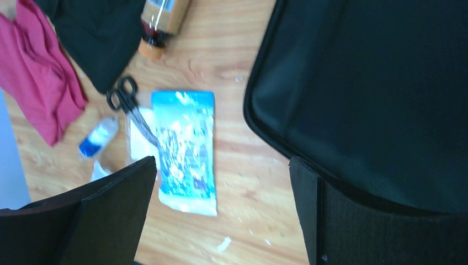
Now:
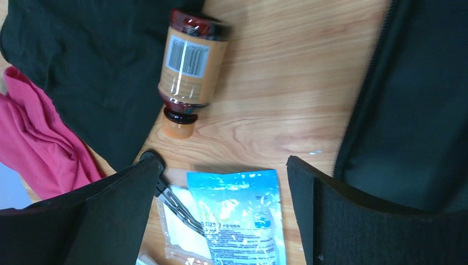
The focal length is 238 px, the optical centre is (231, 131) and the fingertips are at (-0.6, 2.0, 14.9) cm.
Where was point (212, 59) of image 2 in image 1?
[178, 1]
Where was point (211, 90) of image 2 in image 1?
[175, 26]
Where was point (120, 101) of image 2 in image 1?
[111, 32]
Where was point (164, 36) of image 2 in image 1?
out of view
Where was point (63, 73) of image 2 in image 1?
[70, 4]
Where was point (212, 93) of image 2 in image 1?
[176, 28]
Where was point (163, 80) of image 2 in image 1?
[144, 11]
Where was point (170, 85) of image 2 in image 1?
[149, 14]
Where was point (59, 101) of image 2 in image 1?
[61, 29]
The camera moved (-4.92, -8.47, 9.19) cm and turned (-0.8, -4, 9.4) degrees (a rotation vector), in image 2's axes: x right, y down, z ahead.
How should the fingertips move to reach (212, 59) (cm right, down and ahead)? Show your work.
Match in image 1: (178, 1)
Lens distortion: small
Corrected for the turn = (178, 1) rotated by (0.8, 4, -9.4) degrees = (174, 8)
Parallax in y = 8 − 59 = -51 px
Pixels from centre = 8 − 131 = -123 px
Depth = (focal length × move down − pixels from centre × move ahead) ÷ parallax = (238 × (-8.47) − (-123) × 9.19) ÷ (-51) = (-2015.86 − (-1130.37)) ÷ (-51) = -885.49 ÷ (-51) = 17.4 cm
Right of the camera = (x − centre x) × depth ÷ focal length = (212 − 231) × 17.4 ÷ 238 = -1.4 cm
Down from the camera = (y − centre y) × depth ÷ focal length = (59 − 131) × 17.4 ÷ 238 = -5.3 cm
Offset = (right, down, depth) − fingertips = (-1.4, -5.3, 17.4) − (-0.6, 2.0, 14.9) = (-0.8, -7.3, 2.5) cm
Between the fingers? no
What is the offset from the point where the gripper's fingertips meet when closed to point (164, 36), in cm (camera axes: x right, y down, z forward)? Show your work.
Match in image 1: out of view, so can't triangulate
Depth by eye ≈ 19.4 cm
Right of the camera = (x − centre x) × depth ÷ focal length = (164 − 231) × 19.4 ÷ 238 = -5.5 cm
Down from the camera = (y − centre y) × depth ÷ focal length = (36 − 131) × 19.4 ÷ 238 = -7.7 cm
Offset = (right, down, depth) − fingertips = (-5.5, -7.7, 19.4) − (-0.6, 2.0, 14.9) = (-4.9, -9.7, 4.5) cm
Between the fingers? no
